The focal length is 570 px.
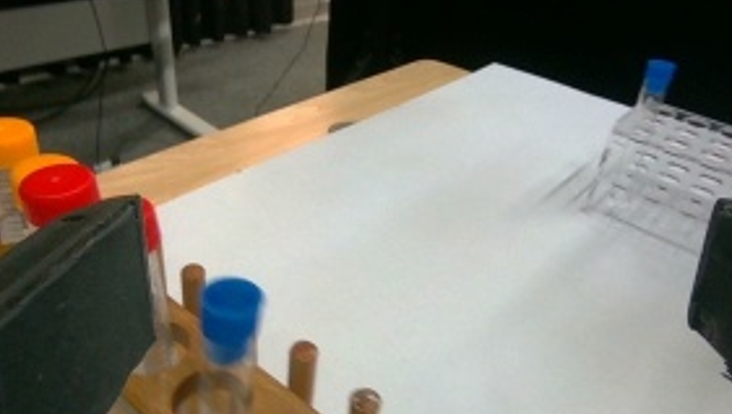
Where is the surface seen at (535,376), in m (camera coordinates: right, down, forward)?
(0.087, 0.087, 0.291)

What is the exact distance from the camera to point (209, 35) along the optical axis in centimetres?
238.2

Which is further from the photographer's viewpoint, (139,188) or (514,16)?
(514,16)

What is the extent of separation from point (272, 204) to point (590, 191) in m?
0.235

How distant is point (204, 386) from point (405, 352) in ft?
0.503

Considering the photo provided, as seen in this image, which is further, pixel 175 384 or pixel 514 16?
pixel 514 16

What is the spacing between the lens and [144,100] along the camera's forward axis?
1874 mm

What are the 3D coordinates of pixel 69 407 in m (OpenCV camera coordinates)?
(-0.035, 0.024, 0.067)

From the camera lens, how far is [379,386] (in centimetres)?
27.6

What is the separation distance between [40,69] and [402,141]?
192.0cm

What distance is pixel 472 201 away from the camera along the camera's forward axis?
0.429m

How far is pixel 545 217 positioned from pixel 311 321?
0.205 meters

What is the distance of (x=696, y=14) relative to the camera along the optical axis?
0.941m

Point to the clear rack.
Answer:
[728,175]

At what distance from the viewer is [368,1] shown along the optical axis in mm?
1539

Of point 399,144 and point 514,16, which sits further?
point 514,16

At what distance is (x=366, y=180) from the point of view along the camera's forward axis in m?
0.439

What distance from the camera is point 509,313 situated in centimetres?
32.8
